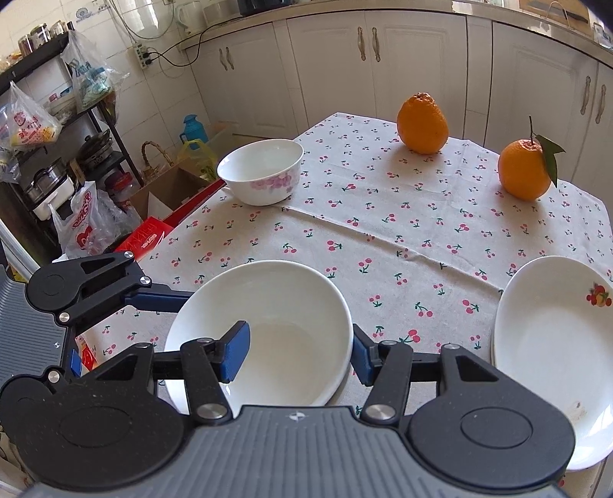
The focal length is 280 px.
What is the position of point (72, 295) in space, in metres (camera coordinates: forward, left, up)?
(0.138, 0.140, -0.021)

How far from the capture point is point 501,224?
0.898 ft

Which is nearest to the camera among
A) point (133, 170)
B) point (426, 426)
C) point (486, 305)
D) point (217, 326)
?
point (426, 426)

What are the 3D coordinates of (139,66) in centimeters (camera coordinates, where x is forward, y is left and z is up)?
(119.1, 92.7, 115.5)

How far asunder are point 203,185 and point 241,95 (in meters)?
0.776

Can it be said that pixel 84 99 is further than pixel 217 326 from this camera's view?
Yes

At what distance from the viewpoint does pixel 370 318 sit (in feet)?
0.774

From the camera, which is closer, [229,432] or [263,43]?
[229,432]

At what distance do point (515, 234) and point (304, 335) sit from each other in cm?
28.1

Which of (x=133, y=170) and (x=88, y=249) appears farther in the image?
(x=133, y=170)

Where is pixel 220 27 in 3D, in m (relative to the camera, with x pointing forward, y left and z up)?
(1.057, 0.390, 1.211)

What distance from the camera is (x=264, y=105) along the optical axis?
1.387 meters

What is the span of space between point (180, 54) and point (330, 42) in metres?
1.052

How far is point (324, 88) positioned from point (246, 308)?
4.033ft

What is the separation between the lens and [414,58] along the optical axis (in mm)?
755

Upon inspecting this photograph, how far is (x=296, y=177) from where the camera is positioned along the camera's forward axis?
1.100ft

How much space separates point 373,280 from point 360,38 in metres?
1.038

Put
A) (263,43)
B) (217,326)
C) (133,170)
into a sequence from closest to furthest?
(217,326) → (263,43) → (133,170)

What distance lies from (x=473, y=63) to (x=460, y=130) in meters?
0.277

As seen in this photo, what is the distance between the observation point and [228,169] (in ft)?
1.175

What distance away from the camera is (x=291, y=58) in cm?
105.5

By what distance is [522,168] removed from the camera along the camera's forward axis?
257 mm

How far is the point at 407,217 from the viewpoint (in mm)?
308
